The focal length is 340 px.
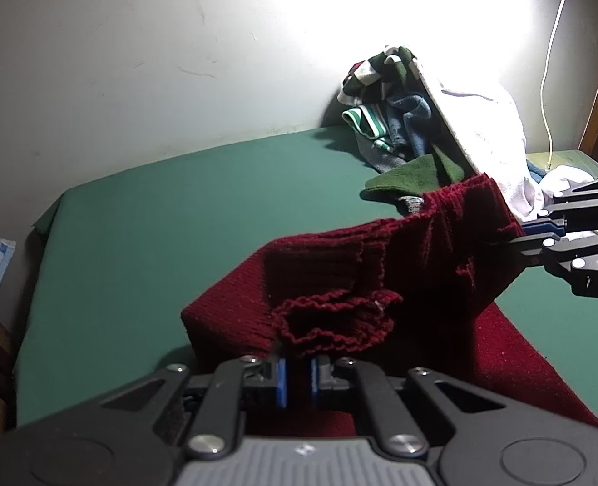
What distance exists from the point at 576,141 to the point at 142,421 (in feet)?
5.156

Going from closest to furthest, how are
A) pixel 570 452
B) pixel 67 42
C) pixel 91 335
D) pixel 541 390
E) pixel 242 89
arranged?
pixel 570 452
pixel 541 390
pixel 91 335
pixel 67 42
pixel 242 89

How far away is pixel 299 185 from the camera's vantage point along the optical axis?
17.66 inches

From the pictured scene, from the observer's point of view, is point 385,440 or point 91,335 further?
point 91,335

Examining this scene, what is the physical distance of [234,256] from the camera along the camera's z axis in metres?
0.346

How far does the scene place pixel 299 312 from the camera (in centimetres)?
13.3

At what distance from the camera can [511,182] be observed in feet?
1.208

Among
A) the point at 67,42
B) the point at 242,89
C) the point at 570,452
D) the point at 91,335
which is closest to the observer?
the point at 570,452

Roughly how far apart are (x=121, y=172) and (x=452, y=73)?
528 millimetres

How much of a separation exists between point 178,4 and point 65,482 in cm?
53.3

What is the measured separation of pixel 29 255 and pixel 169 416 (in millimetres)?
642

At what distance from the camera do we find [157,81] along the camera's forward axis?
0.443m

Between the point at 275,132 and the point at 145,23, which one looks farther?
the point at 275,132

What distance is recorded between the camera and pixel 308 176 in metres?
0.467

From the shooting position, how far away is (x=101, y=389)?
0.227 meters

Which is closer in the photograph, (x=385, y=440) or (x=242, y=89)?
(x=385, y=440)

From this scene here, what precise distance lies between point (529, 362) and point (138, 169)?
56.7 centimetres

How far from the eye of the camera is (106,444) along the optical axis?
5.1cm

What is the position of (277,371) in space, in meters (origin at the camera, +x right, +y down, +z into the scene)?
(-0.007, 0.041, 0.105)

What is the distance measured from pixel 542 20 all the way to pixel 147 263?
106.2cm

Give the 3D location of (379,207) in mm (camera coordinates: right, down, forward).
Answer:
(99, -44, 412)

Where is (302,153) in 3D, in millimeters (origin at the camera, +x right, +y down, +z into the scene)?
(5, -141, 520)

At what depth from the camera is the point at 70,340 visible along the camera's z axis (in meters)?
0.261
